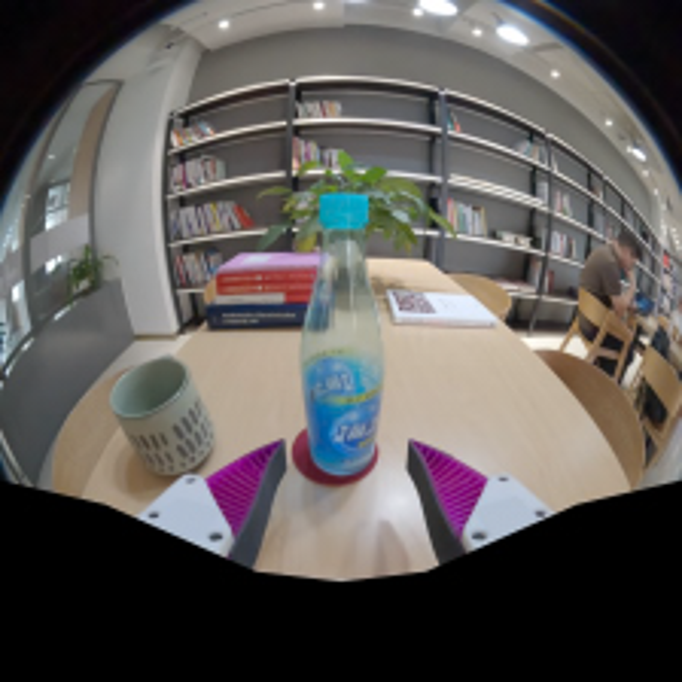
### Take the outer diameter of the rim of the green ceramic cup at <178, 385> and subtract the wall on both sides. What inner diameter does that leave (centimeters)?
approx. 8.8cm

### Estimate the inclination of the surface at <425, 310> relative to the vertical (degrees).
approx. 88 degrees

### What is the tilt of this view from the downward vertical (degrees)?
approx. 61 degrees

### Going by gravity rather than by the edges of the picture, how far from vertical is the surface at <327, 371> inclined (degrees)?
approx. 6 degrees

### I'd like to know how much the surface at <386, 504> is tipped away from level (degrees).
approx. 0 degrees

